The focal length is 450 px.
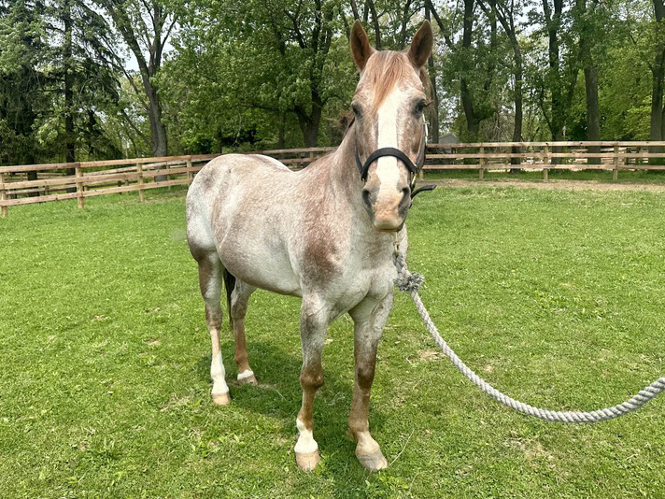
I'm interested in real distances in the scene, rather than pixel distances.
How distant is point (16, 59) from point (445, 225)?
64.0ft

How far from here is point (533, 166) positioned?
1689 cm

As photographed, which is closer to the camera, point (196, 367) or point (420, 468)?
point (420, 468)

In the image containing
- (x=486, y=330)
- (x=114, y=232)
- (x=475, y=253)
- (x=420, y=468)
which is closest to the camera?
(x=420, y=468)

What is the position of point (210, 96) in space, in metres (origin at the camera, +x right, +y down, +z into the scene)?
(-5.23, -6.56, 19.39)

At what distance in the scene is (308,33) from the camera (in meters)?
19.0

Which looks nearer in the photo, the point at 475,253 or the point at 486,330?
the point at 486,330

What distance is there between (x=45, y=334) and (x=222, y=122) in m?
17.5

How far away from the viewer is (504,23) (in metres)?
20.6

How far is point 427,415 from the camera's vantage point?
3.34m

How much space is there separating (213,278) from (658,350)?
4.06 meters

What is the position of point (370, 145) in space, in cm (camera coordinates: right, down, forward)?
(17, -46, 201)

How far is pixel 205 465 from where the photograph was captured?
115 inches

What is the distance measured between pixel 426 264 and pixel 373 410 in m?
3.88

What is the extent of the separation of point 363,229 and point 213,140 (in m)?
27.5

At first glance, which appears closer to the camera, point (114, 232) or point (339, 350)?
point (339, 350)

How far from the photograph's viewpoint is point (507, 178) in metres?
17.1

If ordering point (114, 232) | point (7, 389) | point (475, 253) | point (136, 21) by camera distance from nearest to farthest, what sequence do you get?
point (7, 389), point (475, 253), point (114, 232), point (136, 21)

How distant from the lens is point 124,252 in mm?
8337

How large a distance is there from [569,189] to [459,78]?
8.45 m

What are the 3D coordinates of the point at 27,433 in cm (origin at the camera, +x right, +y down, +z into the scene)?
(-216, 130, 321)

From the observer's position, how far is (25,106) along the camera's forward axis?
20.7 meters

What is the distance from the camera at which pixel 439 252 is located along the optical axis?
770 centimetres
